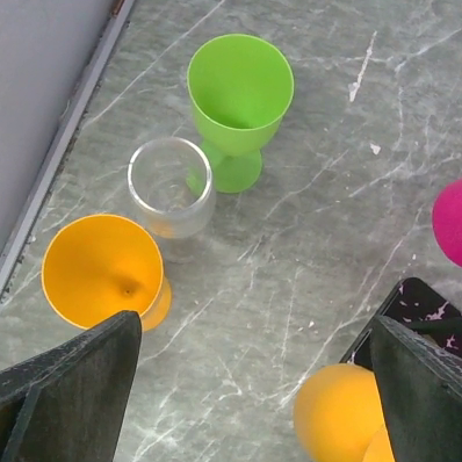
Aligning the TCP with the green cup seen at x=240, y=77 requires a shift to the left.
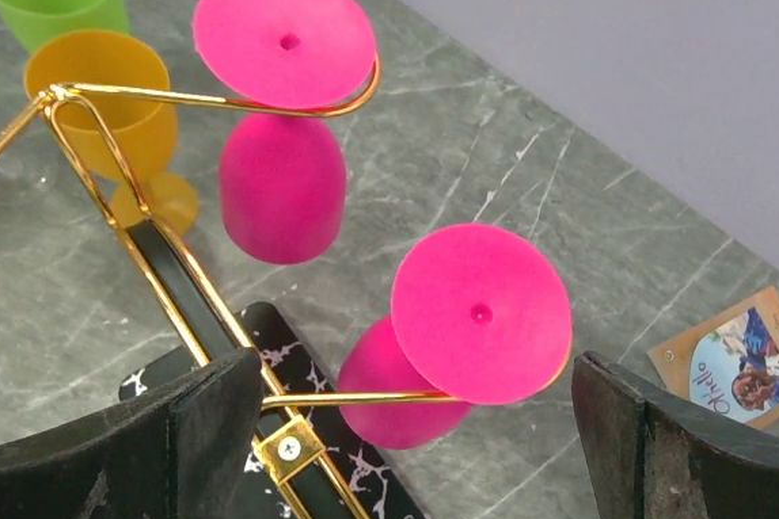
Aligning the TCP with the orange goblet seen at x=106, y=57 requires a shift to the left.
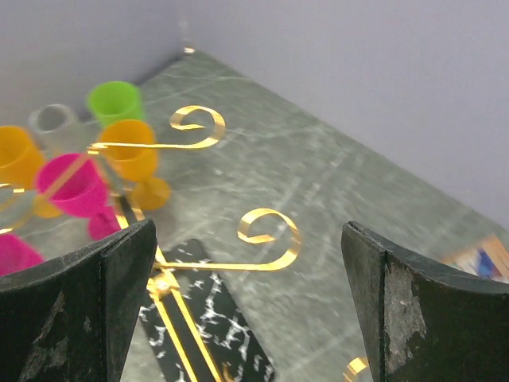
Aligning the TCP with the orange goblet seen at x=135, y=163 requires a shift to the left.
